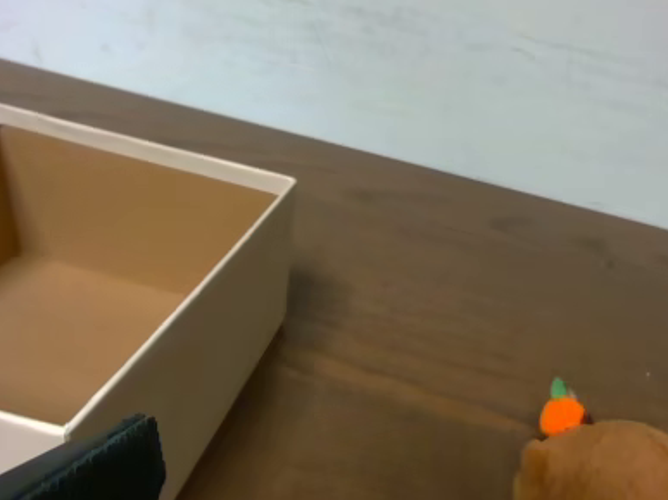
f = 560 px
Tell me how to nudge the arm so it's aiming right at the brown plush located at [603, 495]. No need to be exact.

7 cm to the right / 9 cm down

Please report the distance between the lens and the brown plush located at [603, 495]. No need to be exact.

21 cm

